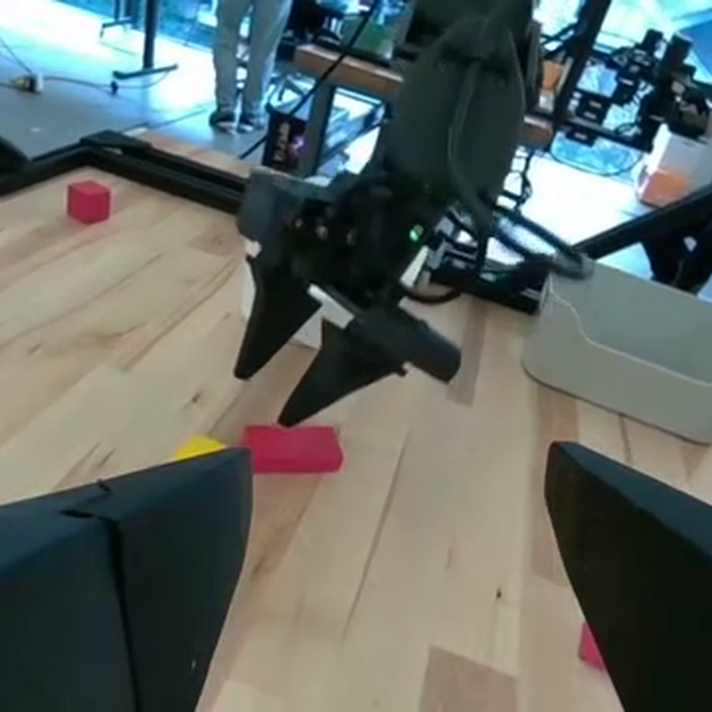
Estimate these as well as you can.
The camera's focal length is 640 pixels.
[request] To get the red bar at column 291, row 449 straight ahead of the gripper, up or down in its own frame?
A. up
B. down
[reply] B. down
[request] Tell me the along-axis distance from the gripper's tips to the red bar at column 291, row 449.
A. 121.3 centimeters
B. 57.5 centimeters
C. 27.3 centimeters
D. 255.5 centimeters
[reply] C. 27.3 centimeters
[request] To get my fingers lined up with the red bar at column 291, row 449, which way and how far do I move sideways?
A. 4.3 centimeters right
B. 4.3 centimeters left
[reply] B. 4.3 centimeters left
